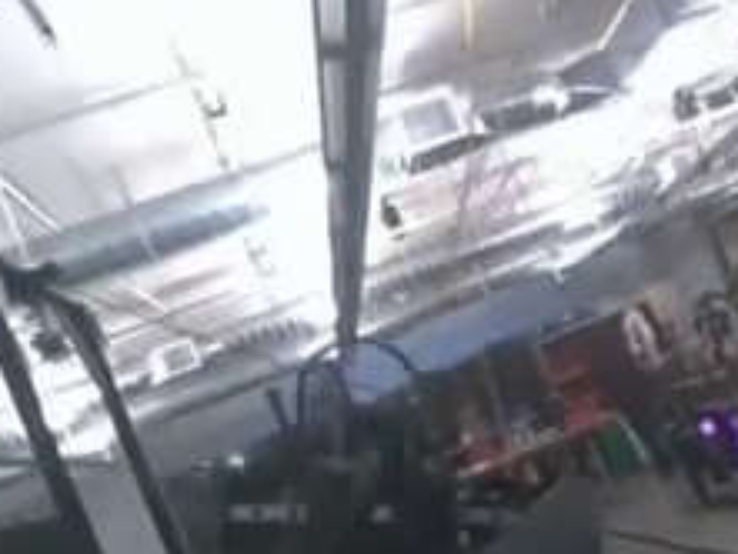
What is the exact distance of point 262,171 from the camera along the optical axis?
548.5 cm

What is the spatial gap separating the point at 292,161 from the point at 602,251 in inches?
61.95

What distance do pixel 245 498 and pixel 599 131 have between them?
503.4 centimetres

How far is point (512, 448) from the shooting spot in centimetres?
523.5

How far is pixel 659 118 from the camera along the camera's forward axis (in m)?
5.404

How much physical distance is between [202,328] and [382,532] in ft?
15.719

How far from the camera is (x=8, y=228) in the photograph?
5.392 metres

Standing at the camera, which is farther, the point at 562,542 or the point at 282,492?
the point at 282,492

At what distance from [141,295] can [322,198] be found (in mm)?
954

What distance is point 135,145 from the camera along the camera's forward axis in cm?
510.4

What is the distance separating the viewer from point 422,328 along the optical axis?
17.839 feet

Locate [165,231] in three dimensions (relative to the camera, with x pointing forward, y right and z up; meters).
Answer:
(5.414, -0.918, 0.197)

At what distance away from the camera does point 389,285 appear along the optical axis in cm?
551.6

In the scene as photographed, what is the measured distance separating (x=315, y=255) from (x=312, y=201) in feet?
0.864

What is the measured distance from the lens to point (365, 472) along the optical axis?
2.086 ft

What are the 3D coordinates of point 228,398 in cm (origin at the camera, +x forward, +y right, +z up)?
(528.9, -63.3, -58.0)

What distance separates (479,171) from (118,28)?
195.2 cm

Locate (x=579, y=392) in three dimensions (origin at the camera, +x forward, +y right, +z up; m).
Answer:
(5.243, 1.032, -0.562)

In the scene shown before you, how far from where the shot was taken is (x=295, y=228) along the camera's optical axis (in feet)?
17.760
